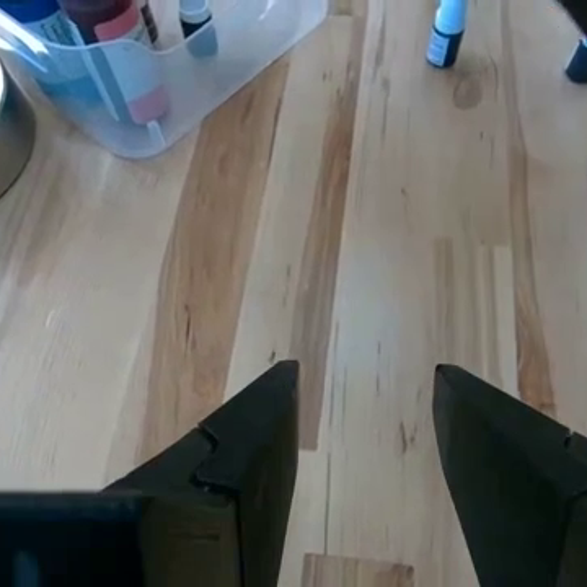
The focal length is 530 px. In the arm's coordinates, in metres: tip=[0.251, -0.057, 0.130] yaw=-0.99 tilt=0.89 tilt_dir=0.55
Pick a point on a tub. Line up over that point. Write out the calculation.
Tub: at (230, 69)
Where the gripper would land: (342, 504)
Offset right in the picture ≈ -0.064 m
Offset up in the picture ≈ 0.230 m
Picture right, in the arm's axes = (cos(yaw), sin(yaw)) = (cos(-0.99), sin(-0.99)) = (0.549, -0.836)
Picture up, in the arm's axes = (-sin(yaw), cos(yaw)) = (0.836, 0.549)
Move = offset right · picture right + offset up · picture up = -0.064 · (0.549, -0.836) + 0.230 · (0.836, 0.549) = (0.157, 0.180) m
New position = tip + move = (0.251, -0.057) + (0.157, 0.180) = (0.408, 0.123) m
Distance to move = √(0.157² + 0.180²) = 0.239 m
Already lined up (within 0.02 m)? 0.239 ≥ 0.02, so no
